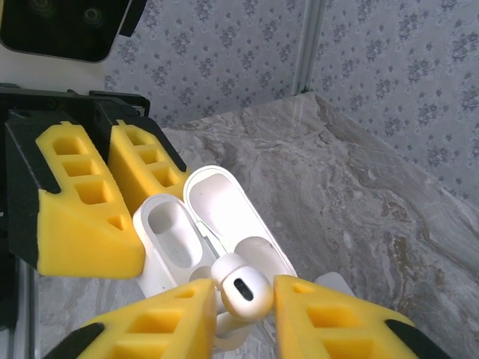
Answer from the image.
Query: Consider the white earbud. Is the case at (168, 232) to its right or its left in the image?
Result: left
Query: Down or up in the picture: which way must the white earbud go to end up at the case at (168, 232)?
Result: up
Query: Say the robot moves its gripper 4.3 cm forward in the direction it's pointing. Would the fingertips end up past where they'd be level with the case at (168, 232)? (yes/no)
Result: Yes
